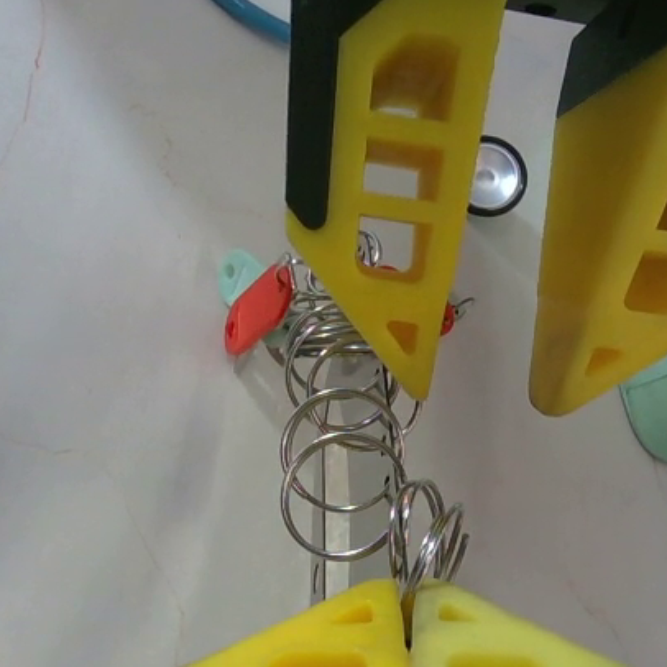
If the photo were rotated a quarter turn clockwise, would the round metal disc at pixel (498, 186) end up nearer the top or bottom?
Bottom.

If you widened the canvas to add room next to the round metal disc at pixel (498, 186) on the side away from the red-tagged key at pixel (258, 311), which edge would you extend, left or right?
Right.

